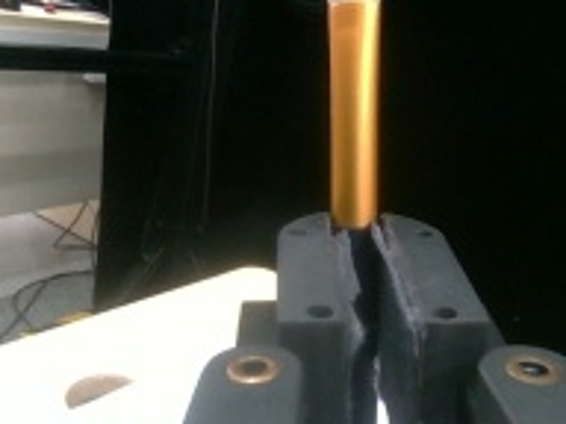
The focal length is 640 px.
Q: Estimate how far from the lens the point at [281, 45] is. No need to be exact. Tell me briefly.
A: The point at [281, 45] sits about 4 feet away.
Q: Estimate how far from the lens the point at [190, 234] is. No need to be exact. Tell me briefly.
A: The point at [190, 234] sits about 5 feet away.
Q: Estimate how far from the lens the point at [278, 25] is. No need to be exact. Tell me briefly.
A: The point at [278, 25] sits about 4 feet away.
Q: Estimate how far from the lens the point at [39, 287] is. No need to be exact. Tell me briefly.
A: The point at [39, 287] sits about 6 feet away.
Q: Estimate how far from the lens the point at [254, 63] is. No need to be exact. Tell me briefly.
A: The point at [254, 63] sits about 4 feet away.
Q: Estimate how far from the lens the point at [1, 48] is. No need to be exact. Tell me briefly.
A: The point at [1, 48] sits about 3 feet away.
